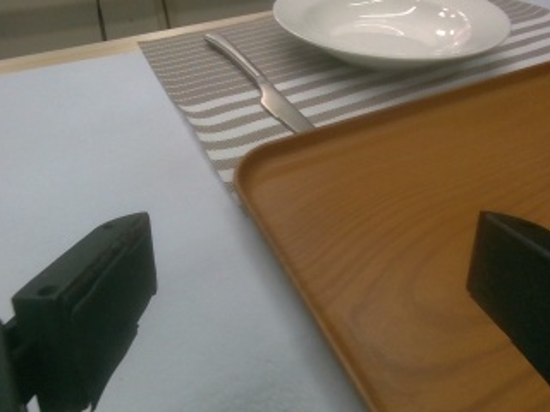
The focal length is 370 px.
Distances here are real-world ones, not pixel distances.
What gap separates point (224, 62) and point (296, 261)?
238 mm

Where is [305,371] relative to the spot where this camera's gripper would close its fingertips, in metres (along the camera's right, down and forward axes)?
(0.003, 0.061, 0.041)

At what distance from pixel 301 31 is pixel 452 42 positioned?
0.140m

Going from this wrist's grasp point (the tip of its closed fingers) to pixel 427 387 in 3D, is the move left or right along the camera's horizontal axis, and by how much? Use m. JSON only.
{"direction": "right", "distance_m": 0.050}

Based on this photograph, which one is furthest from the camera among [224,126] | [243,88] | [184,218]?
[243,88]

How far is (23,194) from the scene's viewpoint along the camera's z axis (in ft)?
0.731

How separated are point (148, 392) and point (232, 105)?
21.2 centimetres

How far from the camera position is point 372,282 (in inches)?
6.93

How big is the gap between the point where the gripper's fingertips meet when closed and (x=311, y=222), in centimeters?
8.9

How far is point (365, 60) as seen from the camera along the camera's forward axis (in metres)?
0.297

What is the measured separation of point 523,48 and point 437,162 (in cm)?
22.4

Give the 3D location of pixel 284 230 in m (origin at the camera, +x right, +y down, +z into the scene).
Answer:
(0.005, 0.013, 0.198)

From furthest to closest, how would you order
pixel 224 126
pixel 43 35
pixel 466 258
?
pixel 43 35
pixel 224 126
pixel 466 258

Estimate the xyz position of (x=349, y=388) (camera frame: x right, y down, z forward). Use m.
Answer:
(0.030, 0.074, 0.149)

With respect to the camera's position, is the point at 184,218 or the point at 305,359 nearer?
the point at 305,359

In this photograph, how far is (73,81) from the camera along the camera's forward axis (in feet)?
1.068

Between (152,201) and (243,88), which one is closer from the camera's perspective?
(152,201)

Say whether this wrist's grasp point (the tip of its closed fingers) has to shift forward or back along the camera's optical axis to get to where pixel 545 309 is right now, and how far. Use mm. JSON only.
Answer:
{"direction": "back", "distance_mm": 41}

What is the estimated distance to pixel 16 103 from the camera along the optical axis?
299mm

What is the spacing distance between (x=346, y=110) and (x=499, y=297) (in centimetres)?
22.2

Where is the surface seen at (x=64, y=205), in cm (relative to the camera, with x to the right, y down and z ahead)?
(-12.3, 0.0, 21.7)

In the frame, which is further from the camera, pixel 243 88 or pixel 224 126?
pixel 243 88

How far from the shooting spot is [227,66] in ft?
1.127

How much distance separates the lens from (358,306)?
16.8 cm

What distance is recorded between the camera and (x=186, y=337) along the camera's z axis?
0.164m

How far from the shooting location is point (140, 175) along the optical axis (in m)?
0.235

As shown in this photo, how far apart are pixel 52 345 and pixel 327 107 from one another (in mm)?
262
